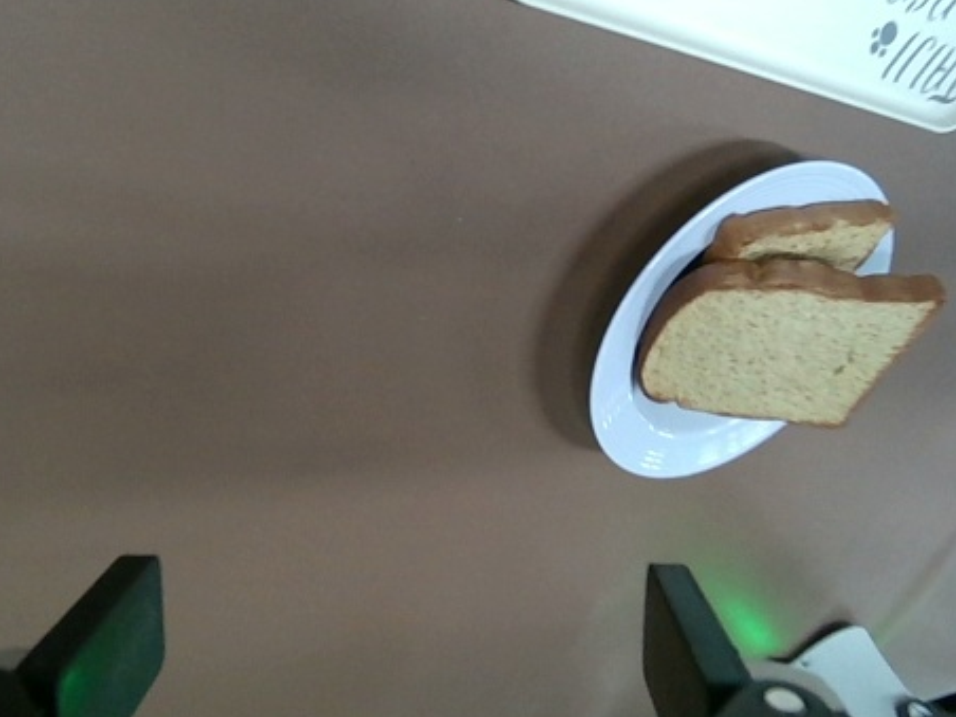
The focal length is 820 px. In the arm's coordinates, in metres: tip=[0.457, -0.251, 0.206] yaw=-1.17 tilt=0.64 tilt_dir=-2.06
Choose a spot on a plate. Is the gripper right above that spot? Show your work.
Plate: pixel (650, 438)
Spot straight below the gripper: (203, 195)
Gap right in the image ≈ 0.228 m
Gap up in the image ≈ -0.205 m
Image right, in the arm's axes = (cos(yaw), sin(yaw)) = (cos(-1.17), sin(-1.17)) = (0.390, -0.921)
Image up, in the arm's axes = (-sin(yaw), cos(yaw)) = (0.921, 0.390)
Move = gap right × image right + gap up × image up = 0.228 × (0.390, -0.921) + (-0.205) × (0.921, 0.390) = (-0.100, -0.290) m
Goal = tip + move = (0.457, -0.251) + (-0.100, -0.290) = (0.357, -0.541) m
Distance to move = √((-0.100)² + (-0.290)²) = 0.307 m
Lined up (within 0.02 m)? 0.307 ≥ 0.02, so no
